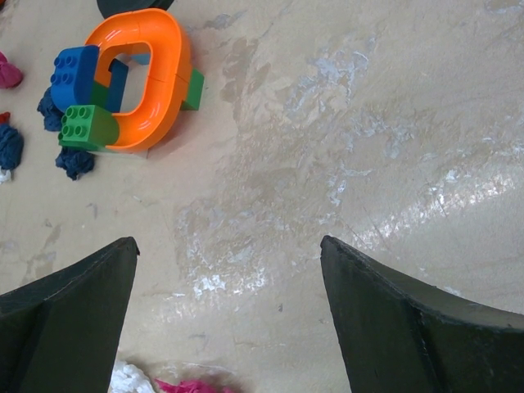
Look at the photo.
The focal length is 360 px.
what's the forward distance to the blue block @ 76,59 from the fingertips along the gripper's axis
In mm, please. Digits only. 226
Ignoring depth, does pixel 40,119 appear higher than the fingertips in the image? yes
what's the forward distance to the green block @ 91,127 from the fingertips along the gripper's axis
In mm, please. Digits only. 164
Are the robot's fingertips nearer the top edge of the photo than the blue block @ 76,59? no
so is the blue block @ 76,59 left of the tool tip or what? yes
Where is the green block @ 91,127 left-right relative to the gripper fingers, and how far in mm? left: 112
